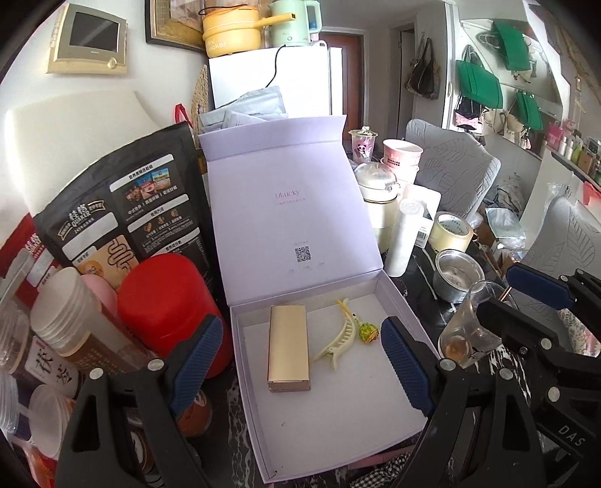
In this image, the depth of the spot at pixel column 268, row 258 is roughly 30.0 cm.
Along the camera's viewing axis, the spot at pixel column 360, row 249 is 31.7 cm out.
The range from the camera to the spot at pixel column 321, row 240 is 31.2 cm.
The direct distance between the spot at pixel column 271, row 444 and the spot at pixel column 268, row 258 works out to 23.7 cm.
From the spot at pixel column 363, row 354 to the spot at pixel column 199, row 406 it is 21.6 cm.
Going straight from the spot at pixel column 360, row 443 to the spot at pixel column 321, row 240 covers 26.8 cm.
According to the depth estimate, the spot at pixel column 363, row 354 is 27.9 cm from the camera.
